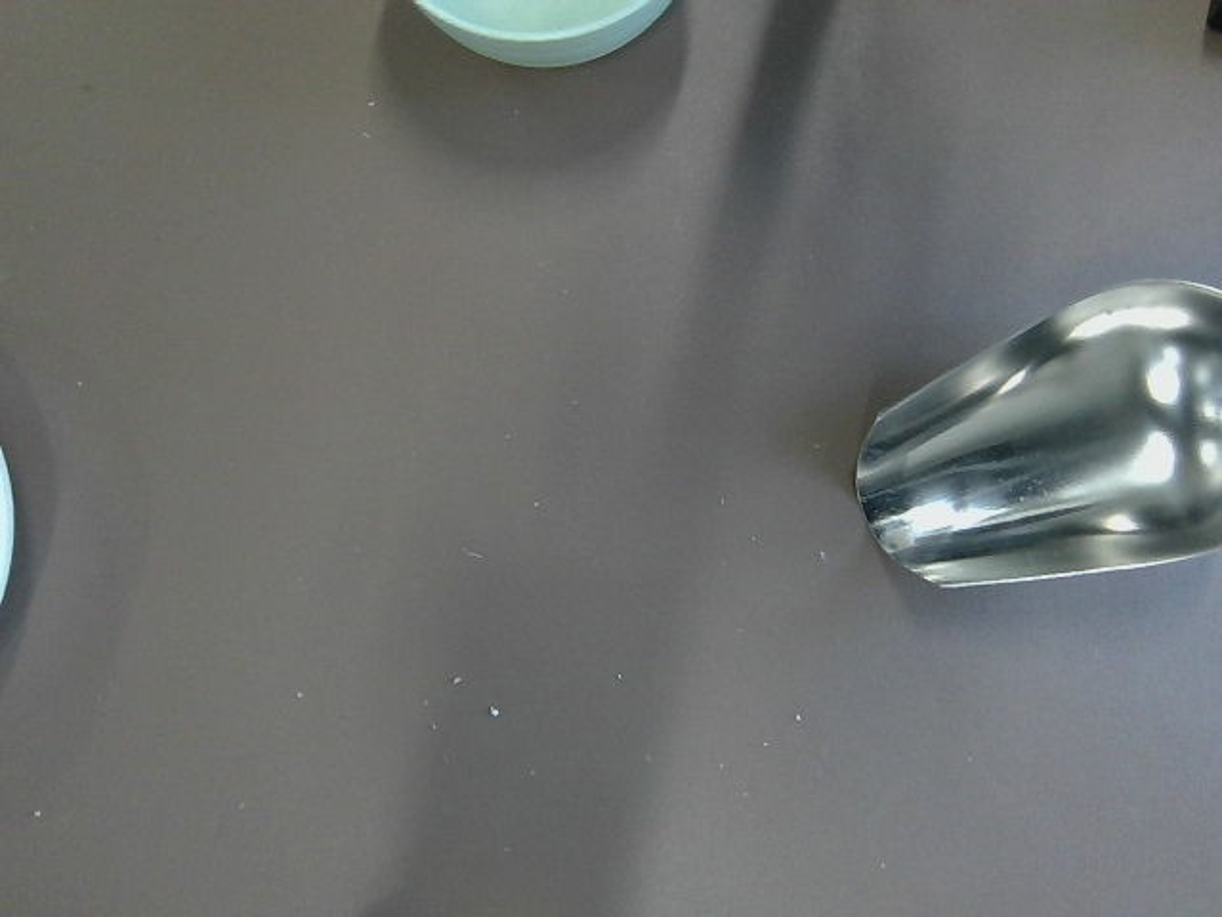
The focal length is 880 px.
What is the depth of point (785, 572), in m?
0.343
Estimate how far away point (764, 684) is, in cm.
33.9
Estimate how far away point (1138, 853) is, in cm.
32.0
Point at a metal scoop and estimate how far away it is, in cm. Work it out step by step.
Location: (1058, 457)
Opposite edges: (1032, 326), (1059, 575)
Size in pixels = √((1059 − 1032)² + (575 − 326)²) = 250 px
Actual size ≈ 9.0 cm
Depth = focal length × actual size / size in pixels = 880 × 9.0 / 250 = 31.7 cm
